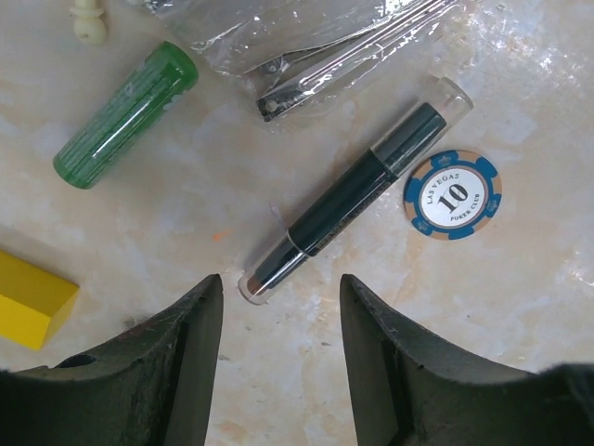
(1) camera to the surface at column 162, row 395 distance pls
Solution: 75 mm
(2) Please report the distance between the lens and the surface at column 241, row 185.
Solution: 176 mm
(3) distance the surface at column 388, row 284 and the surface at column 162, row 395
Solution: 136 mm
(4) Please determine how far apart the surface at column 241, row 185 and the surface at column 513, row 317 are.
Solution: 145 mm
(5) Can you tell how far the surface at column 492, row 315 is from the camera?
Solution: 196 mm
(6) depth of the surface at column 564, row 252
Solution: 179 mm
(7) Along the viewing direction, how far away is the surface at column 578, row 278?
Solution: 184 mm
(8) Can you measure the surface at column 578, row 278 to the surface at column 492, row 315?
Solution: 41 mm
